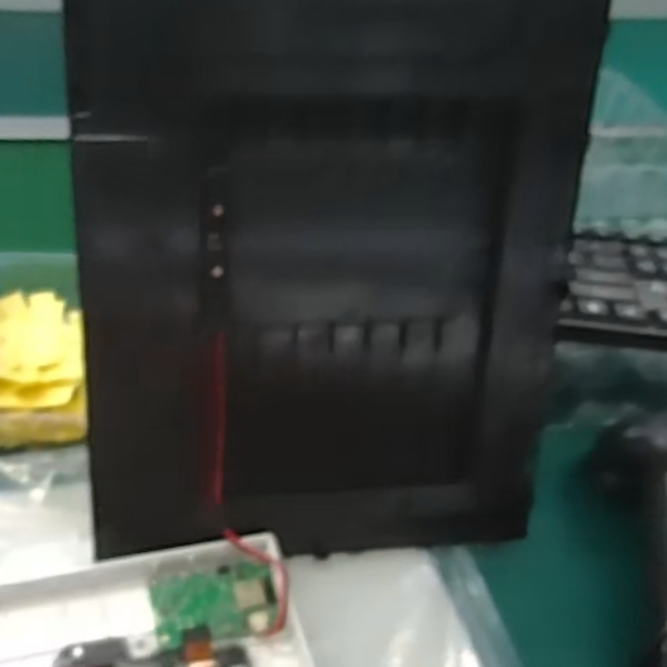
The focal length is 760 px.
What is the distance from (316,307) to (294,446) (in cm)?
7.4

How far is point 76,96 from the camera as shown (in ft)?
1.018

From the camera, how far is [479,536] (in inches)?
17.26

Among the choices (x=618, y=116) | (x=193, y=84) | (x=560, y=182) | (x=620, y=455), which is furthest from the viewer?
(x=618, y=116)

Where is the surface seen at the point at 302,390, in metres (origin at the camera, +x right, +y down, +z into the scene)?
(-0.017, 0.029, 0.383)

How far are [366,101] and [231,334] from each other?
122 mm

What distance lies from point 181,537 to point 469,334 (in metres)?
0.182

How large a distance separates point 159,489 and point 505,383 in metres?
0.190

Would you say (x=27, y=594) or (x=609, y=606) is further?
(x=609, y=606)

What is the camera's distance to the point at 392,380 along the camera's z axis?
1.308 feet

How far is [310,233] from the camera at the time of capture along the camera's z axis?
14.32 inches

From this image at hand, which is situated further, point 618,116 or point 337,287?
point 618,116

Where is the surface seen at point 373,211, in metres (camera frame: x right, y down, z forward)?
(0.017, -0.058, 0.372)

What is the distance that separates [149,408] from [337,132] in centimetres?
15.8

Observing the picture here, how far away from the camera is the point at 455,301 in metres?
0.396

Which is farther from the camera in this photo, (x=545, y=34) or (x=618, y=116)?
(x=618, y=116)

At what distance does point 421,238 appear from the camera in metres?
0.382

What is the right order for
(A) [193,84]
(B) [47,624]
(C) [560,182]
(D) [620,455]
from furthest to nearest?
(D) [620,455], (C) [560,182], (B) [47,624], (A) [193,84]

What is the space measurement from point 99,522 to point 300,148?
0.209m

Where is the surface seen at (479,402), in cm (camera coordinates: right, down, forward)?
(7.5, 3.7, 41.5)

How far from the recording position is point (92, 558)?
0.384m

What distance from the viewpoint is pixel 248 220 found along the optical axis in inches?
13.77

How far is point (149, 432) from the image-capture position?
36.6cm
